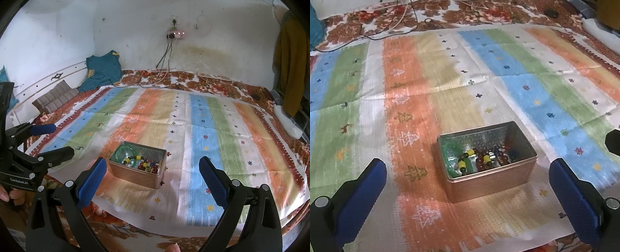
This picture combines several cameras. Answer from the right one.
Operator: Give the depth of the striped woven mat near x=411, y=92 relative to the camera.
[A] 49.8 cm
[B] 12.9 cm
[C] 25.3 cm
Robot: A
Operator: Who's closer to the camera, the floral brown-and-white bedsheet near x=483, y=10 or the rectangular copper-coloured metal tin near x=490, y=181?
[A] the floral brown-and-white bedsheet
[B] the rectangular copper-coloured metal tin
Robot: B
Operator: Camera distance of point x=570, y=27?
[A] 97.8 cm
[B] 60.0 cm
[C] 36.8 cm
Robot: A
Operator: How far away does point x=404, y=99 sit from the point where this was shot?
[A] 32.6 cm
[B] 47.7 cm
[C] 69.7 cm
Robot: B
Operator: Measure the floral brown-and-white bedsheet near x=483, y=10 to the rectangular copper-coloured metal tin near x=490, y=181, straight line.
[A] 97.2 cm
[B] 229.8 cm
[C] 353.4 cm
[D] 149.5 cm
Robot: A
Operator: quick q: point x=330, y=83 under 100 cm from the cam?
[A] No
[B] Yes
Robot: B
